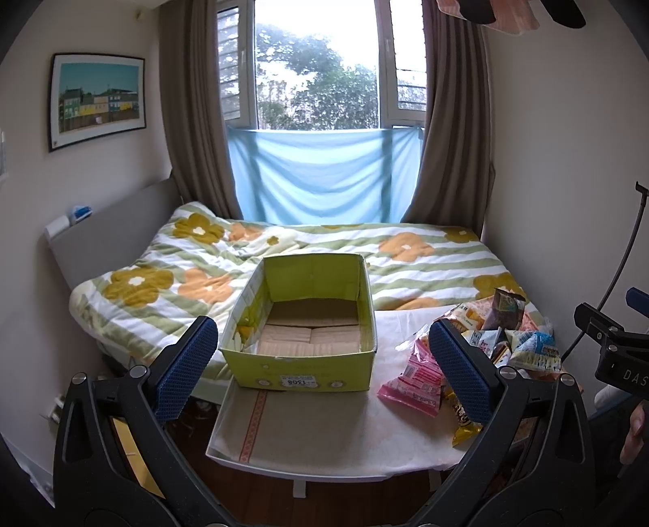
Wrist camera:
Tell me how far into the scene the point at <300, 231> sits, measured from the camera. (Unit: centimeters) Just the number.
140.8

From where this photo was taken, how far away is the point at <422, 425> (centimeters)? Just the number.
31.9

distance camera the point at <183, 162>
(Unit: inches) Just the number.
56.2

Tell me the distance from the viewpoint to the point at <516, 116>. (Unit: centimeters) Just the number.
90.1

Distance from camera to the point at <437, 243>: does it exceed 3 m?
No

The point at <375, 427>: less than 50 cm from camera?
Yes

